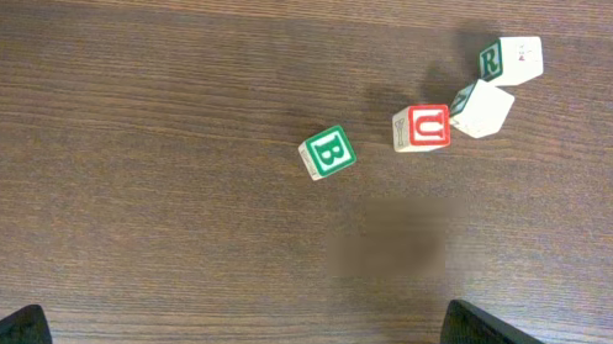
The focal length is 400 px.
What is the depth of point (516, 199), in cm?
32.3
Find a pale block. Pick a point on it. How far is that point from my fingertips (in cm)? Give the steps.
Where the fingertips would meet: pixel (244, 325), depth: about 9.5 cm
Pale block: pixel (512, 58), depth: about 29.9 cm
Forward = object depth - fingertip depth = 29.9 - 9.5 = 20.4 cm
Right of the fingertips: about 20.0 cm
Down from the fingertips: about -12.8 cm
Total distance = sqrt(forward^2 + right^2 + down^2) = sqrt(20.4^2 + 20.0^2 + (-12.8)^2) = 31.3 cm
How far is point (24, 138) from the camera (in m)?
0.319
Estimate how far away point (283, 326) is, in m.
0.312
